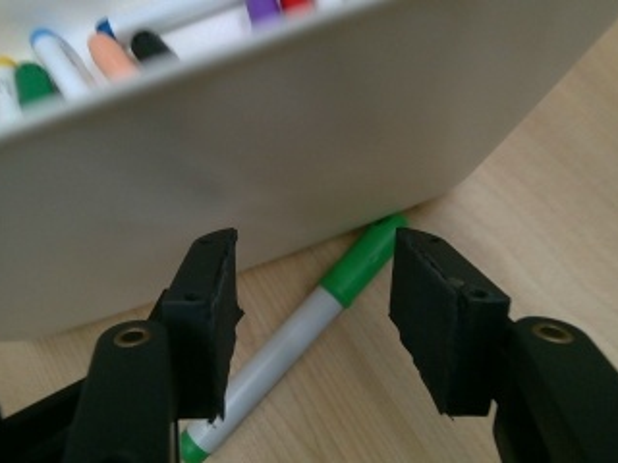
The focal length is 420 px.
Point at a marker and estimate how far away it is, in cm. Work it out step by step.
Pixel: (306, 328)
Edges: (281, 329), (303, 349)
Apparent span = √((303 − 281)² + (349 − 329)²) = 30 px
True span ≈ 1.3 cm
Depth = focal length × true span ÷ apparent span = 420 × 1.3 ÷ 30 = 18.2 cm
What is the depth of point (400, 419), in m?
0.173
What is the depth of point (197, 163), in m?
0.079
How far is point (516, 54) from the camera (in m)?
0.086
